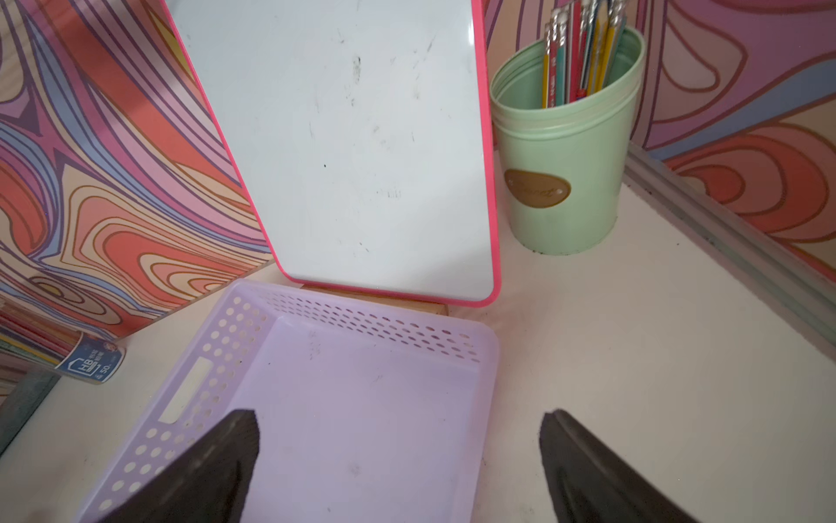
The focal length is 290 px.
The left/right displacement of the whiteboard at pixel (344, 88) relative to the tool tip is 4.8 cm left.
Horizontally, the basket at pixel (367, 387) is offset from the gripper to the left.
The forward offset of the whiteboard from the gripper's fingertips along the tool axis is 19.2 cm.
